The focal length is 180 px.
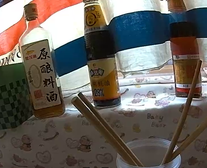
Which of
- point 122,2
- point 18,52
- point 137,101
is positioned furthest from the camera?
point 18,52

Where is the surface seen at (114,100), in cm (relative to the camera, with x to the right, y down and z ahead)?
(2.3, 3.3, 35.7)

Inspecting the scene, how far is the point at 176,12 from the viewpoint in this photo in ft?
1.099

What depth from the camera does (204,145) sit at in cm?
30.4

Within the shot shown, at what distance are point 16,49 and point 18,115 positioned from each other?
182mm

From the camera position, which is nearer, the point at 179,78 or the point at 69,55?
the point at 179,78

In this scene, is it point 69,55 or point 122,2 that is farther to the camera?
point 69,55

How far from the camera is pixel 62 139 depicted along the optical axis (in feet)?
1.092

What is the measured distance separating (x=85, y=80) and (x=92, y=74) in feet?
0.156

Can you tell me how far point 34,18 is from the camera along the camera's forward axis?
1.133 ft

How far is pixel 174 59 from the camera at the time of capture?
347 millimetres

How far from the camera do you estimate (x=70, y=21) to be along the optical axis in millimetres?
368

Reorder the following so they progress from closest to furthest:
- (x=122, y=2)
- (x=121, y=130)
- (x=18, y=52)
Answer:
(x=122, y=2) < (x=121, y=130) < (x=18, y=52)

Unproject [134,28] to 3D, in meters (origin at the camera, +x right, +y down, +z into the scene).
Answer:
(0.054, -0.100, 0.296)

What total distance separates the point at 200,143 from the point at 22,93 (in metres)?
0.397

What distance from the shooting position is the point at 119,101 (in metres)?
0.365

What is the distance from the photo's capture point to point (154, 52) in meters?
0.303

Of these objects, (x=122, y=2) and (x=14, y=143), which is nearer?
(x=122, y=2)

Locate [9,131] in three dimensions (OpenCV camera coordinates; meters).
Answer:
(-0.210, 0.097, 0.341)

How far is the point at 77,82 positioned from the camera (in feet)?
1.309

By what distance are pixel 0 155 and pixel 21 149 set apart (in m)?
0.075

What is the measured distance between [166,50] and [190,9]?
112mm

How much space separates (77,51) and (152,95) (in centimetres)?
19.5
